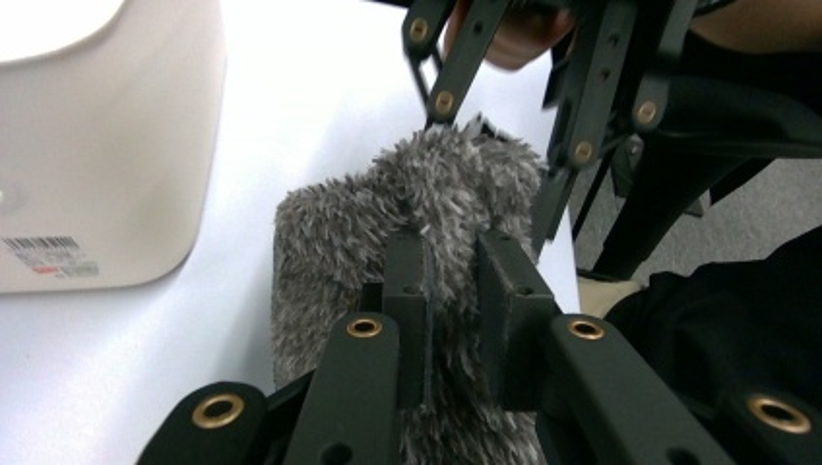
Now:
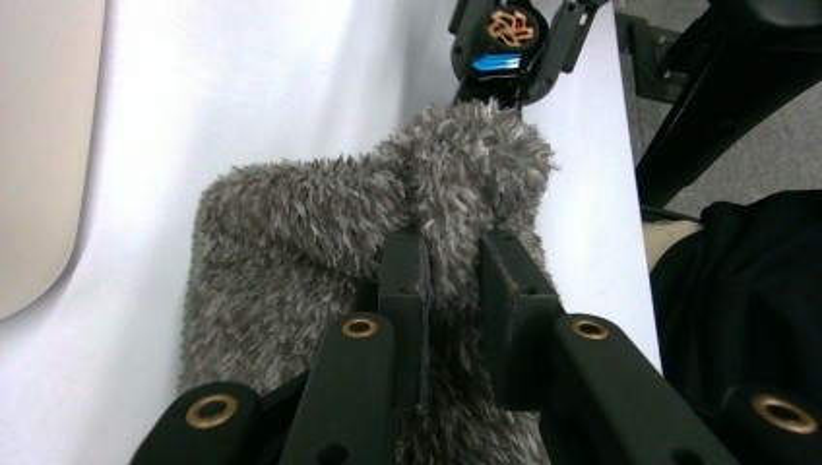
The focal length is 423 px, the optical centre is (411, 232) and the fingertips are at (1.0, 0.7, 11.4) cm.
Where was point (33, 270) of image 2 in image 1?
[173, 248]
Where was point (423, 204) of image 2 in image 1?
[419, 210]
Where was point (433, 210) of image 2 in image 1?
[429, 215]
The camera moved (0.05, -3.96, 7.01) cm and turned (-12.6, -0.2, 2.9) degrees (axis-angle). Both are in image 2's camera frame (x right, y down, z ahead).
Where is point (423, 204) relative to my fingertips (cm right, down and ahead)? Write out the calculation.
Match in image 1: (419, 210)
Lens distortion: small
Without the rotation = (419, 210) rotated by (12.6, 0.2, -2.9) degrees = (417, 114)
Shift in y = 114 − 204 = -90 px
Pixels from centre = 114 − 232 = -118 px
Depth = (focal length × move down − pixels from centre × move ahead) ÷ shift = (423 × (-3.96) − (-118) × 7.01) ÷ (-90) = (-1675.08 − (-827.18)) ÷ (-90) = -847.9 ÷ (-90) = 9.4 cm
Right of the camera = (x − centre x) × depth ÷ focal length = (423 − 411) × 9.4 ÷ 423 = 0.3 cm
Down from the camera = (y − centre y) × depth ÷ focal length = (204 − 232) × 9.4 ÷ 423 = -0.6 cm
From the fingertips = (right, down, depth) − fingertips = (0.3, -0.6, 9.4) − (1.0, 0.7, 11.4) = (-0.7, -1.3, -2.0) cm
If I closed now, would that point be between the fingertips? no
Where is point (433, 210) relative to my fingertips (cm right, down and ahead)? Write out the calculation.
Match in image 1: (429, 215)
Lens distortion: small
Without the rotation = (429, 215) rotated by (12.6, 0.2, -2.9) degrees = (428, 118)
Shift in y = 118 − 210 = -92 px
Pixels from centre = 118 − 232 = -114 px
Depth = (focal length × move down − pixels from centre × move ahead) ÷ shift = (423 × (-3.96) − (-114) × 7.01) ÷ (-92) = (-1675.08 − (-799.14)) ÷ (-92) = -875.94 ÷ (-92) = 9.5 cm
Right of the camera = (x − centre x) × depth ÷ focal length = (433 − 411) × 9.5 ÷ 423 = 0.5 cm
Down from the camera = (y − centre y) × depth ÷ focal length = (210 − 232) × 9.5 ÷ 423 = -0.5 cm
From the fingertips = (right, down, depth) − fingertips = (0.5, -0.5, 9.5) − (1.0, 0.7, 11.4) = (-0.5, -1.2, -1.9) cm
If I closed now, would that point be between the fingertips? maybe
